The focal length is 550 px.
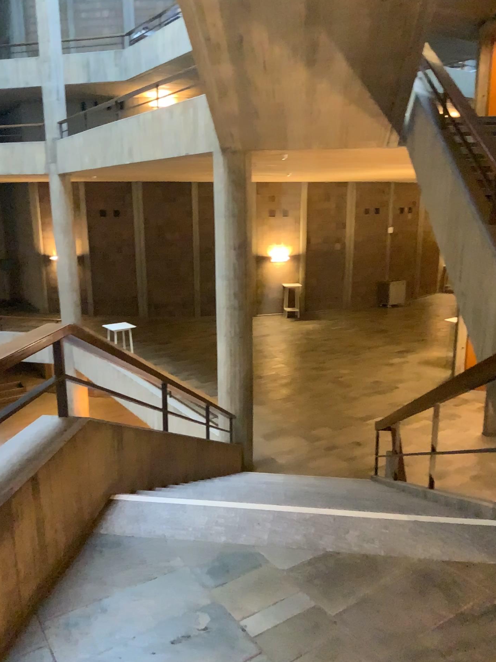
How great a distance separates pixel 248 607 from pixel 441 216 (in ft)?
10.8

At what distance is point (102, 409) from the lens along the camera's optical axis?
10.5ft

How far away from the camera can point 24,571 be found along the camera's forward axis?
2.00 meters

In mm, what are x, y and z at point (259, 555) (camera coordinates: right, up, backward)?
(49, -966, -2398)

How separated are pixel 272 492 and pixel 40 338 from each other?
6.55ft

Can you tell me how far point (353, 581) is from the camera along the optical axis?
7.35ft

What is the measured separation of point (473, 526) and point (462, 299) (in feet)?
7.22

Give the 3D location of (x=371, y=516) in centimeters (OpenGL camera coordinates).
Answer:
(60, -90, -270)

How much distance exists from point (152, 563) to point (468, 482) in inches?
78.5

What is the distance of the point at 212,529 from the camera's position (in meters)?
2.58

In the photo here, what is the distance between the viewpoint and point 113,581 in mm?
2224

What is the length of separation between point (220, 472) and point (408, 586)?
2.72 metres

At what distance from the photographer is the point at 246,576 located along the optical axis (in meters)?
2.26

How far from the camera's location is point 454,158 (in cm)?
442

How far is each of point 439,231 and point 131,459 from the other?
287cm

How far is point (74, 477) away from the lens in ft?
7.97

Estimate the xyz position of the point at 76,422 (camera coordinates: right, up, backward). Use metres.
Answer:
(-0.79, -0.42, -2.56)

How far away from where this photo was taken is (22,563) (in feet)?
6.50
